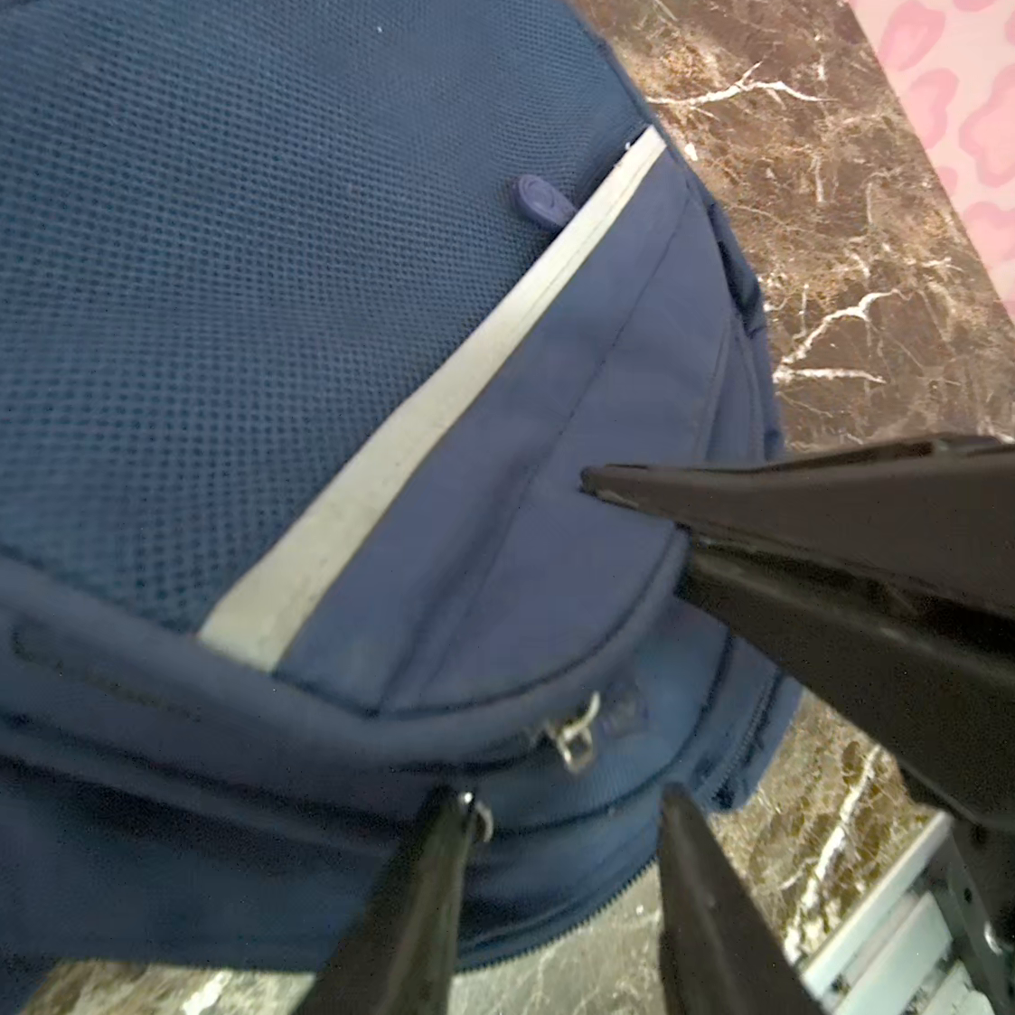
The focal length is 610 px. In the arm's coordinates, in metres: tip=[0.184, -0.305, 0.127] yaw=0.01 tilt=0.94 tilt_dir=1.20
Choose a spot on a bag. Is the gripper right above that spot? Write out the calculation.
Bag: at (182, 365)
Where the gripper would land: (514, 813)
Gap right in the image ≈ -0.062 m
Gap up in the image ≈ 0.065 m
Image right, in the arm's axes = (cos(yaw), sin(yaw)) = (cos(0.01), sin(0.01)) = (1.000, 0.010)
Image up, in the arm's axes = (-sin(yaw), cos(yaw)) = (-0.010, 1.000)
Move = gap right × image right + gap up × image up = -0.062 × (1.000, 0.010) + 0.065 × (-0.010, 1.000) = (-0.063, 0.064) m
Goal = tip + move = (0.184, -0.305) + (-0.063, 0.064) = (0.121, -0.241) m
Length of the move = √((-0.063)² + 0.064²) = 0.090 m
Lined up (within 0.02 m)? 0.090 ≥ 0.02, so no
